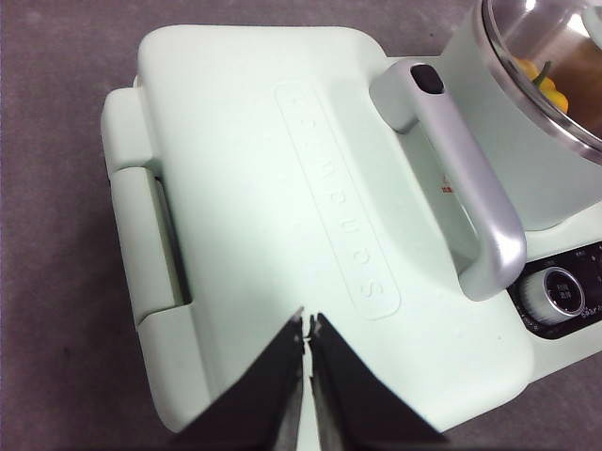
In this photo, of the spot at pixel (x=530, y=222) and the spot at pixel (x=467, y=307), the more distant one is the spot at pixel (x=530, y=222).
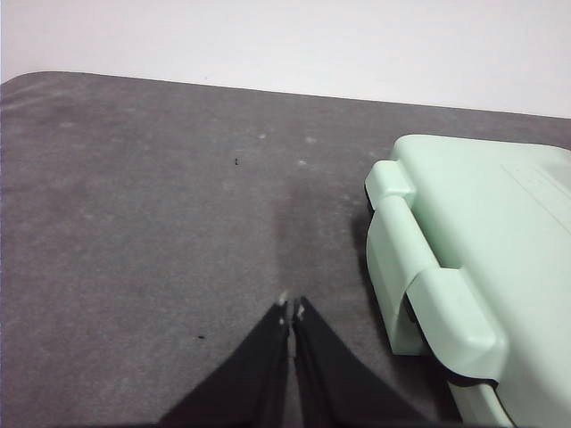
In this photo, of the spot at pixel (x=202, y=107) and the spot at pixel (x=139, y=366), the more distant one is the spot at pixel (x=202, y=107).
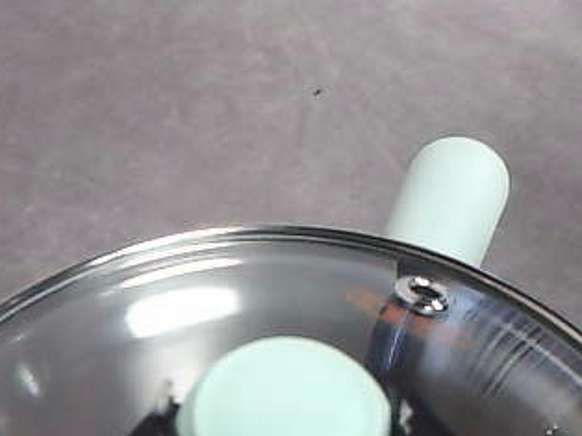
In this photo, of the spot at pixel (x=510, y=54) and the spot at pixel (x=15, y=136), the more distant one is the spot at pixel (x=510, y=54).
